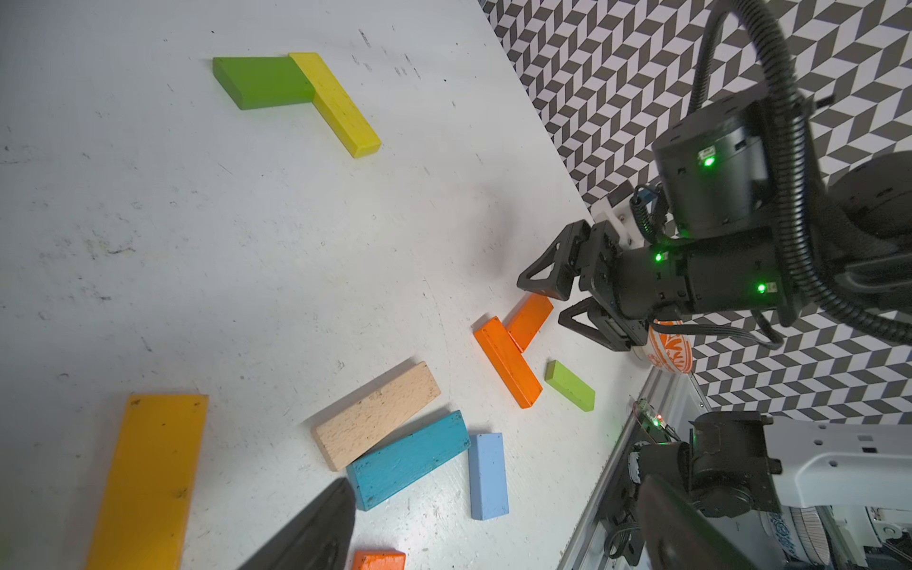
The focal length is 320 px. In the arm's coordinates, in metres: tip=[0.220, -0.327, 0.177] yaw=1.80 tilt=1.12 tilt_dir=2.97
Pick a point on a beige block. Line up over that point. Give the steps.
Beige block: pixel (368, 420)
Spot straight below the gripper: (326, 487)
Error right in the picture ≈ 0.015 m
Error up in the picture ≈ 0.038 m
Picture right, in the arm's axes = (cos(yaw), sin(yaw)) = (cos(1.80), sin(1.80)) = (-0.227, 0.974)
Picture up, in the arm's axes = (-sin(yaw), cos(yaw)) = (-0.974, -0.227)
Move = error right × picture right + error up × picture up = 0.015 × (-0.227, 0.974) + 0.038 × (-0.974, -0.227) = (-0.040, 0.006) m
New position = tip + move = (0.220, -0.327) + (-0.040, 0.006) = (0.180, -0.321) m
Distance to move = √((-0.040)² + 0.006²) = 0.040 m
Lined up to begin with (within 0.02 m)? 0.040 ≥ 0.02, so no
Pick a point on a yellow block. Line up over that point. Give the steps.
Yellow block: pixel (137, 541)
Spot straight below the gripper: (326, 487)
Error right in the picture ≈ -0.081 m
Error up in the picture ≈ -0.020 m
Picture right, in the arm's axes = (cos(yaw), sin(yaw)) = (cos(1.80), sin(1.80)) = (-0.227, 0.974)
Picture up, in the arm's axes = (-sin(yaw), cos(yaw)) = (-0.974, -0.227)
Move = error right × picture right + error up × picture up = -0.081 × (-0.227, 0.974) + (-0.020) × (-0.974, -0.227) = (0.038, -0.074) m
New position = tip + move = (0.220, -0.327) + (0.038, -0.074) = (0.258, -0.401) m
Distance to move = √(0.038² + (-0.074)²) = 0.083 m
Lined up to begin with (within 0.02 m)? 0.083 ≥ 0.02, so no
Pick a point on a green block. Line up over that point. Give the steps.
Green block: pixel (264, 81)
Spot straight below the gripper: (326, 487)
Error right in the picture ≈ -0.112 m
Error up in the picture ≈ 0.258 m
Picture right, in the arm's axes = (cos(yaw), sin(yaw)) = (cos(1.80), sin(1.80)) = (-0.227, 0.974)
Picture up, in the arm's axes = (-sin(yaw), cos(yaw)) = (-0.974, -0.227)
Move = error right × picture right + error up × picture up = -0.112 × (-0.227, 0.974) + 0.258 × (-0.974, -0.227) = (-0.226, -0.168) m
New position = tip + move = (0.220, -0.327) + (-0.226, -0.168) = (-0.006, -0.495) m
Distance to move = √((-0.226)² + (-0.168)²) = 0.282 m
Lined up to begin with (within 0.02 m)? 0.282 ≥ 0.02, so no
